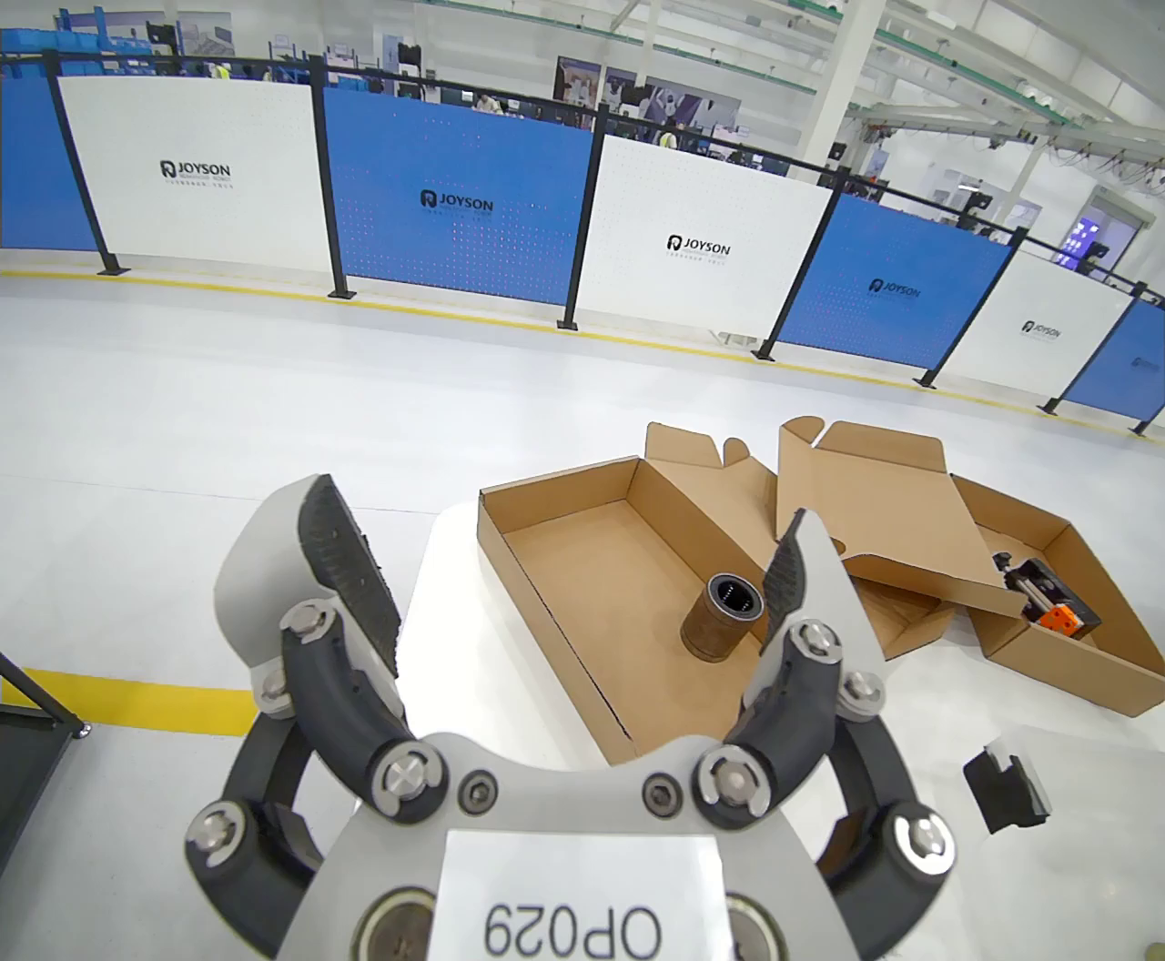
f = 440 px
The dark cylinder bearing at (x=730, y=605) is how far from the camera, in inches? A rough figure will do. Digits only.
15
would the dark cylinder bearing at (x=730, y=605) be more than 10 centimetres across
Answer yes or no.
no
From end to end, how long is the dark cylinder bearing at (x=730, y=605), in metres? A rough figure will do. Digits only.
0.08
